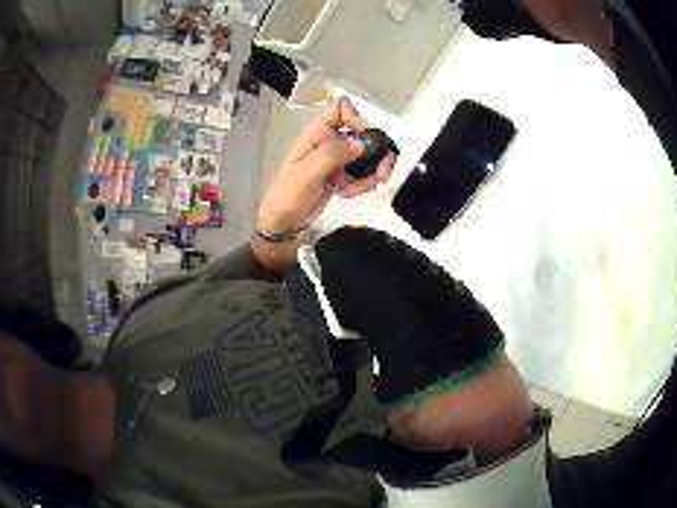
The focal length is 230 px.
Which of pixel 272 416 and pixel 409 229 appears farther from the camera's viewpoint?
pixel 409 229

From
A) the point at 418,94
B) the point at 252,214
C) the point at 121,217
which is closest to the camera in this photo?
the point at 418,94

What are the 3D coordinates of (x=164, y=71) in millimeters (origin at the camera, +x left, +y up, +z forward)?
(1753, 1882, 1428)

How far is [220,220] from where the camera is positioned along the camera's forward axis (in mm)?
2193

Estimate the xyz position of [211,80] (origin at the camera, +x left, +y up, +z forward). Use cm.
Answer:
(137.6, 193.7, 181.7)

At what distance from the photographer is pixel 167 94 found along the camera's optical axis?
5.024 ft

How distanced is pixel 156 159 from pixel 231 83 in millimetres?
1281

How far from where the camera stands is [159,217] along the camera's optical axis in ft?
5.634

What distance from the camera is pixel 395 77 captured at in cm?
20.9

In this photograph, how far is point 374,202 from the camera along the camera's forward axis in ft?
1.010

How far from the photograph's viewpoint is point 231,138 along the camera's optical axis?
7.066 feet

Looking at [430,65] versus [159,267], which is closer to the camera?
[430,65]

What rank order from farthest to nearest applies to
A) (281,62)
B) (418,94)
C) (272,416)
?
(281,62), (418,94), (272,416)

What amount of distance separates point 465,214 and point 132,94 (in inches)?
109.29

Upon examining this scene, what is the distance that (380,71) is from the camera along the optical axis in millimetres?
196

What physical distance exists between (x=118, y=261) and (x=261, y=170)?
6.060 feet

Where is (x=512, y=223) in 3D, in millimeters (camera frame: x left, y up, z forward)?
(-167, 26, 185)

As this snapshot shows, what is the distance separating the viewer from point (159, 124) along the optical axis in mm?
1550

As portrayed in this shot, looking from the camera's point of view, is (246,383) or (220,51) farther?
(220,51)

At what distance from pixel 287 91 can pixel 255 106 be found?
213.6 cm

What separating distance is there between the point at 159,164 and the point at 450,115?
7.945 feet

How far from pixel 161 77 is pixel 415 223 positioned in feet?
9.256

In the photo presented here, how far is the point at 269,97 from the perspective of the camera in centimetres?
237.2
